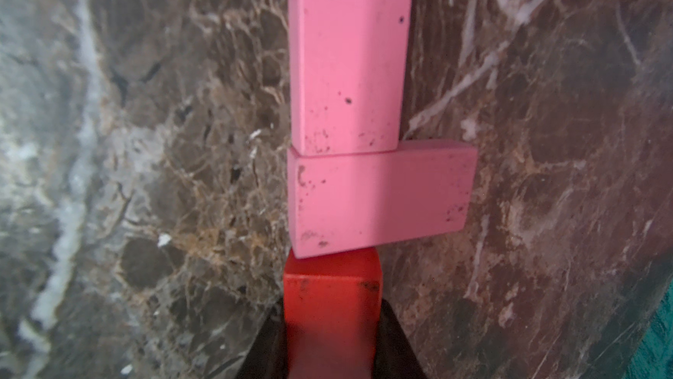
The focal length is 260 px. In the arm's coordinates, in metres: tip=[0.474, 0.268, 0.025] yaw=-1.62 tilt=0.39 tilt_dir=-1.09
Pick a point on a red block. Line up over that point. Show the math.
Red block: pixel (333, 286)
Where the gripper would land: (328, 312)
Gap right in the picture ≈ -0.004 m
Gap up in the picture ≈ 0.023 m
Picture right, in the arm's axes = (cos(yaw), sin(yaw)) = (cos(-1.62), sin(-1.62)) = (-0.049, -0.999)
Picture up, in the arm's axes = (-sin(yaw), cos(yaw)) = (0.999, -0.049)
Move = gap right × picture right + gap up × picture up = -0.004 × (-0.049, -0.999) + 0.023 × (0.999, -0.049) = (0.023, 0.003) m
New position = tip + move = (0.474, 0.268) + (0.023, 0.003) = (0.497, 0.271) m
Distance to move = √(0.023² + 0.003²) = 0.023 m
Lined up before moving (within 0.02 m)? 0.023 ≥ 0.02, so no
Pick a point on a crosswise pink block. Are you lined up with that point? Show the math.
Crosswise pink block: pixel (380, 199)
Where the gripper would land: (328, 312)
Gap right in the picture ≈ 0.013 m
Gap up in the picture ≈ 0.044 m
Picture right, in the arm's axes = (cos(yaw), sin(yaw)) = (cos(-1.62), sin(-1.62)) = (-0.049, -0.999)
Picture up, in the arm's axes = (-sin(yaw), cos(yaw)) = (0.999, -0.049)
Move = gap right × picture right + gap up × picture up = 0.013 × (-0.049, -0.999) + 0.044 × (0.999, -0.049) = (0.043, -0.015) m
New position = tip + move = (0.474, 0.268) + (0.043, -0.015) = (0.517, 0.253) m
Distance to move = √(0.043² + (-0.015)²) = 0.046 m
Lined up (within 0.02 m)? 0.046 ≥ 0.02, so no
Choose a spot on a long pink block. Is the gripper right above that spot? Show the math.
Long pink block: pixel (353, 39)
Where the gripper would land: (328, 312)
Gap right in the picture ≈ 0.002 m
Gap up in the picture ≈ 0.085 m
Picture right, in the arm's axes = (cos(yaw), sin(yaw)) = (cos(-1.62), sin(-1.62)) = (-0.049, -0.999)
Picture up, in the arm's axes = (-sin(yaw), cos(yaw)) = (0.999, -0.049)
Move = gap right × picture right + gap up × picture up = 0.002 × (-0.049, -0.999) + 0.085 × (0.999, -0.049) = (0.085, -0.006) m
New position = tip + move = (0.474, 0.268) + (0.085, -0.006) = (0.559, 0.262) m
Distance to move = √(0.085² + (-0.006)²) = 0.085 m
Lined up (within 0.02 m)? 0.085 ≥ 0.02, so no
